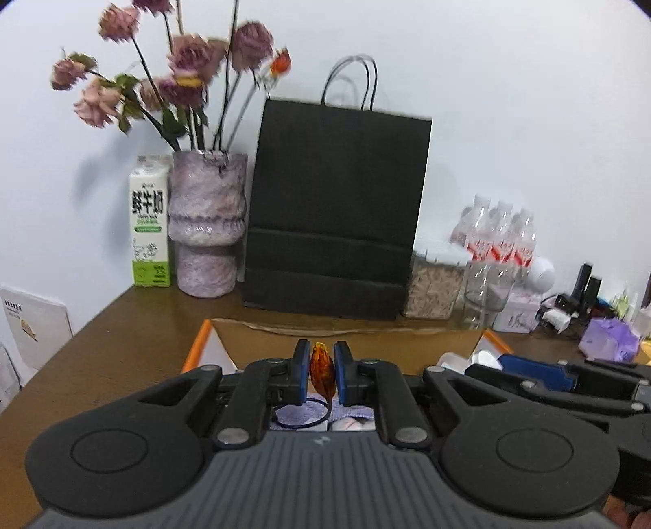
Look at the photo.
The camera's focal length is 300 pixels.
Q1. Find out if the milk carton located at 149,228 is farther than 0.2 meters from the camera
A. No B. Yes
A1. B

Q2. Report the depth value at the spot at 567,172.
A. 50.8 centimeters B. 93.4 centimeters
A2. A

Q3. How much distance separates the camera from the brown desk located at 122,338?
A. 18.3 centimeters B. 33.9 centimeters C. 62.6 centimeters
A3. B

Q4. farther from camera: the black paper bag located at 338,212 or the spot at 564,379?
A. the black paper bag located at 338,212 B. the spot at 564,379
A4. A

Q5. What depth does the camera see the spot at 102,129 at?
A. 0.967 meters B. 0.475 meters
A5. B

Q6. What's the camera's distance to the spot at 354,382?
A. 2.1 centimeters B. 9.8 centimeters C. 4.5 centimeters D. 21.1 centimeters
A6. B

